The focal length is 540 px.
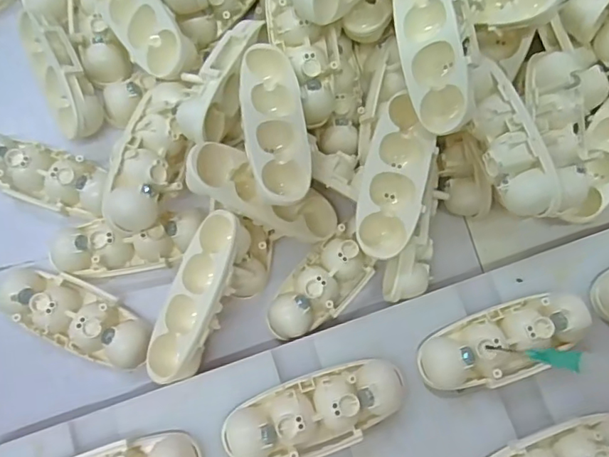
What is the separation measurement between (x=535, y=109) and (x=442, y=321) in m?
0.089

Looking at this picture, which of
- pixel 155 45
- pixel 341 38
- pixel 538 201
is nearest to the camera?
pixel 538 201

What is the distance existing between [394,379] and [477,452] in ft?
0.134

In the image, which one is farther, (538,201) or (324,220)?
(324,220)

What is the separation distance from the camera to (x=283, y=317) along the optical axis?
0.208 meters

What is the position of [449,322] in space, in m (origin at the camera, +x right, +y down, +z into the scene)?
(0.054, 0.035, 0.203)

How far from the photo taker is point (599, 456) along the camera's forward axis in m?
0.179

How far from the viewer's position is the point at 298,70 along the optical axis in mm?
214

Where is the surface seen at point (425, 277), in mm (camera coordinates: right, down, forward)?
(47, 19, 209)

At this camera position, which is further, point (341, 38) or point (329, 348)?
point (341, 38)

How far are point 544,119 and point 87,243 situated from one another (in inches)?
7.17

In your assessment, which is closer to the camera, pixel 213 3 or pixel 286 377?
pixel 286 377

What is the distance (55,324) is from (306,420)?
0.100 metres

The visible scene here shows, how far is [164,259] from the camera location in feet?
0.703

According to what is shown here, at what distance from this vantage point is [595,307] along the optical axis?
0.206m

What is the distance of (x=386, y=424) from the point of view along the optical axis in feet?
0.629

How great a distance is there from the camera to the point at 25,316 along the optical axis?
0.659ft

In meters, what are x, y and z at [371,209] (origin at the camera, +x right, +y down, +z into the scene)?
(0.024, -0.007, 0.197)

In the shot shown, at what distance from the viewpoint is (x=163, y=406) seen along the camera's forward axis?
0.189 m

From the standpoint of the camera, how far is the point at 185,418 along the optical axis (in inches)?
7.38

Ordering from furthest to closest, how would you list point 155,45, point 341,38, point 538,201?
point 341,38 > point 155,45 > point 538,201

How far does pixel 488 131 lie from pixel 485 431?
0.108m
